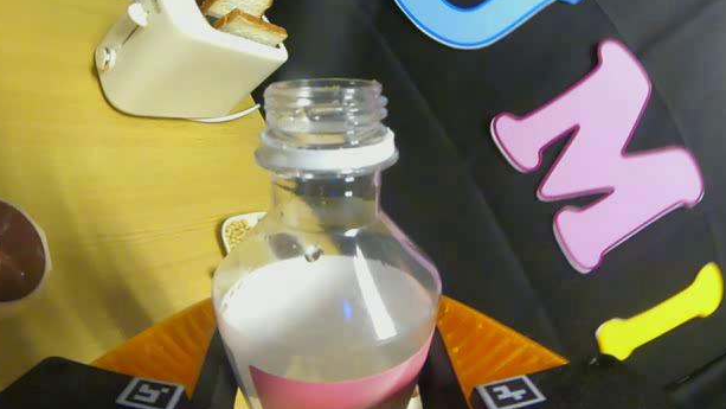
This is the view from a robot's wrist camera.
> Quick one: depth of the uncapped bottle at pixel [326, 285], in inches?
~3.7 inches
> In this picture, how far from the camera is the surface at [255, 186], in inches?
~21.6 inches
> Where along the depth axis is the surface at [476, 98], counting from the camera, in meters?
~0.602 meters
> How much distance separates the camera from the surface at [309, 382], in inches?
~3.6 inches
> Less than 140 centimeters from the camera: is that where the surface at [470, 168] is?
yep
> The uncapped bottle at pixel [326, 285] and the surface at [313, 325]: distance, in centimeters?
~1.2 centimeters
